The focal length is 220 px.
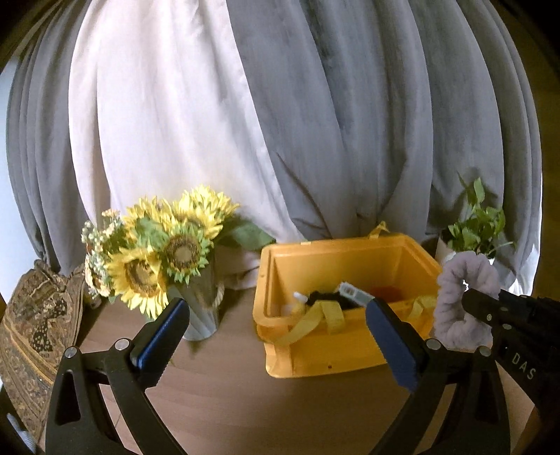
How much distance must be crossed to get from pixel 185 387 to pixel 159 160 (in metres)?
0.42

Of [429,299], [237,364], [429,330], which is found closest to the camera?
[429,299]

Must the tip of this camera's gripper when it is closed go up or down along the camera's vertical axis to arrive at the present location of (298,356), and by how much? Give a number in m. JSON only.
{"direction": "down", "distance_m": 0.137}

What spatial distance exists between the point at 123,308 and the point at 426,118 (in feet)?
2.63

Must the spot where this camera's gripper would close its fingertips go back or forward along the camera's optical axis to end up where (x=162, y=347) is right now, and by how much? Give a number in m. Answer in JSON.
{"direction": "back", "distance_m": 0.059}

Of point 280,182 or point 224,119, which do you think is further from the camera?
point 280,182

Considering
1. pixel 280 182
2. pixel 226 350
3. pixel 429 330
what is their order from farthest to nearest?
pixel 280 182 > pixel 226 350 > pixel 429 330

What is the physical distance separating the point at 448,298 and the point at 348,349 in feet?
0.57

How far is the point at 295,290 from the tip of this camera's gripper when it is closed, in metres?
0.30

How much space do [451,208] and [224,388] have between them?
596mm

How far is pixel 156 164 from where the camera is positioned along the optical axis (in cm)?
35.4

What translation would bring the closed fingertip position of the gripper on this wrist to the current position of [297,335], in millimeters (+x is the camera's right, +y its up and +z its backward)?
(23, -75, -94)

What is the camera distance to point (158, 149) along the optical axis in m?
0.35

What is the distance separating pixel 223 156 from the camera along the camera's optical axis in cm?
35.3

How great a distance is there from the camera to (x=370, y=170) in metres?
0.38

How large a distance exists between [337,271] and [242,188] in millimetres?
237

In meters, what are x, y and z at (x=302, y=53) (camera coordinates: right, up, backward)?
(0.041, 0.299, -0.251)

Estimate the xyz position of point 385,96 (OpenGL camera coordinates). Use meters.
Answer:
(0.216, 0.282, -0.320)

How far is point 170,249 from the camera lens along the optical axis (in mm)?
240

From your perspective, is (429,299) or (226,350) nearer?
(429,299)

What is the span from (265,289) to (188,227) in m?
0.13

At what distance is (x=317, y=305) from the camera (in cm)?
23.4

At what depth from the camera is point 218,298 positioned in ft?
1.18

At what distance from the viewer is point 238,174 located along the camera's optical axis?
37.2 cm

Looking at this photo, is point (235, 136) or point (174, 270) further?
point (235, 136)

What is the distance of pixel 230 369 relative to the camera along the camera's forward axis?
310 mm

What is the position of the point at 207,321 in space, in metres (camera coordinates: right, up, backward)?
(-0.128, -0.154, -0.360)
